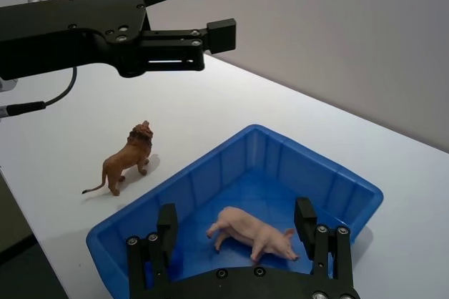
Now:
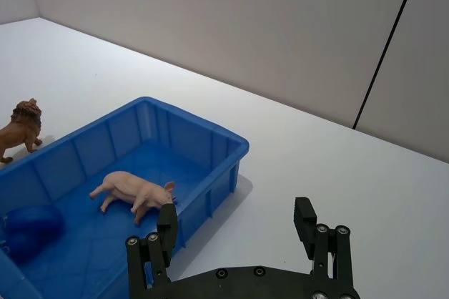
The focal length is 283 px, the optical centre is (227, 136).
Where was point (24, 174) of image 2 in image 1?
[149, 208]
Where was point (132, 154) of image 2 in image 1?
[238, 183]
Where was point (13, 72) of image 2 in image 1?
[116, 83]
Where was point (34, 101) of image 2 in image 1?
[147, 123]
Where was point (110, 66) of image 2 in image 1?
[203, 79]
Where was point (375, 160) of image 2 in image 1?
out of view
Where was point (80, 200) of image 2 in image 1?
[192, 232]
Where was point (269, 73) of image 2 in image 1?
[380, 95]
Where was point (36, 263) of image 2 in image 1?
out of view
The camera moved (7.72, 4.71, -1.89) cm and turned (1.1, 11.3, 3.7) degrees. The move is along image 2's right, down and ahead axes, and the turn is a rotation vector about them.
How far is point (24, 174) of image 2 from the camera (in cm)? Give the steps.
Same point in image 1: (149, 208)
Lens distortion: small
With the camera's turn undone = (149, 208) rotated by (-1.1, -11.3, -3.7) degrees = (90, 227)
Disparity in x = 90 − 24 = 66 px
Pixels from centre = 90 − 227 = -137 px
Depth = (focal length × move right − pixels from centre × move ahead) ÷ disparity = (283 × 7.72 − (-137) × (-1.89)) ÷ 66 = (2184.76 − 258.93) ÷ 66 = 1925.83 ÷ 66 = 29.2 cm
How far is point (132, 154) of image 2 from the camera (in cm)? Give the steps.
Same point in image 1: (238, 183)
Lens distortion: small
With the camera's turn undone = (238, 183) rotated by (-1.1, -11.3, -3.7) degrees = (185, 190)
Disparity in x = 185 − 132 = 53 px
Pixels from centre = 185 − 227 = -42 px
Depth = (focal length × move right − pixels from centre × move ahead) ÷ disparity = (283 × 7.72 − (-42) × (-1.89)) ÷ 53 = (2184.76 − 79.38) ÷ 53 = 2105.38 ÷ 53 = 39.7 cm
